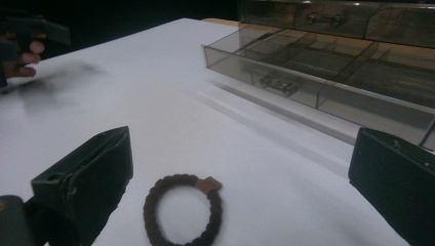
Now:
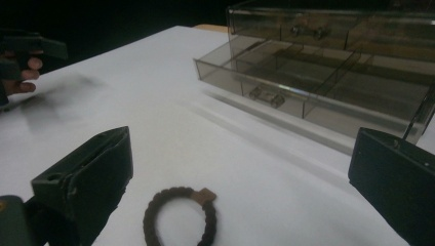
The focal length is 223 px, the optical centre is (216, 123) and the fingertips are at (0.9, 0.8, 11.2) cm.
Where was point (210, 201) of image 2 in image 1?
[215, 190]
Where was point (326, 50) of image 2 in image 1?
[339, 44]
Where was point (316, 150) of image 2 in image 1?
[327, 142]
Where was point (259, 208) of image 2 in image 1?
[267, 200]
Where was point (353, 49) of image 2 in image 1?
[372, 38]
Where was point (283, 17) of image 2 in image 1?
[297, 6]
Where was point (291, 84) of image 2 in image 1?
[306, 71]
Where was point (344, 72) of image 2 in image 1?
[361, 62]
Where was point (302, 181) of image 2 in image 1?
[312, 174]
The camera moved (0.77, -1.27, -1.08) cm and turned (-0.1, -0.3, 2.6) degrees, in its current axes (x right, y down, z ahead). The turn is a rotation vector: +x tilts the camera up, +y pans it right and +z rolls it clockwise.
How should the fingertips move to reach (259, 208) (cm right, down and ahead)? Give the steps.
In image 1: (267, 200)
Lens distortion: small
Without the rotation = (267, 200) rotated by (0.1, 0.3, -2.6) degrees = (272, 197)
Shift in x = 272 - 259 = 13 px
Pixels from centre = 272 - 216 = 56 px
Depth = (focal length * move right - pixels from centre * move ahead) / shift = (223 * 0.77 - 56 * (-1.08)) / 13 = (171.71 - (-60.48)) / 13 = 232.19 / 13 = 17.9 cm
Right of the camera = (x - centre x) * depth / focal length = (259 - 216) * 17.9 / 223 = 3.5 cm
Down from the camera = (y - centre y) * depth / focal length = (208 - 123) * 17.9 / 223 = 6.8 cm
Offset = (right, down, depth) - fingertips = (3.5, 6.8, 17.9) - (0.9, 0.8, 11.2) = (2.6, 6.0, 6.7) cm
Would closing now pinch that exact spot? no
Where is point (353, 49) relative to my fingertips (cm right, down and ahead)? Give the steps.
In image 1: (372, 38)
Lens distortion: small
Without the rotation = (372, 38) rotated by (0.1, 0.3, -2.6) degrees = (370, 30)
Shift in y = 30 - 49 = -19 px
Pixels from centre = 30 - 123 = -93 px
Depth = (focal length * move down - pixels from centre * move ahead) / shift = (223 * (-1.27) - (-93) * (-1.08)) / (-19) = (-283.21 - 100.44) / (-19) = -383.65 / (-19) = 20.2 cm
Right of the camera = (x - centre x) * depth / focal length = (353 - 216) * 20.2 / 223 = 12.4 cm
Down from the camera = (y - centre y) * depth / focal length = (49 - 123) * 20.2 / 223 = -6.7 cm
Offset = (right, down, depth) - fingertips = (12.4, -6.7, 20.2) - (0.9, 0.8, 11.2) = (11.5, -7.5, 9.0) cm
Would closing now pinch that exact spot? no
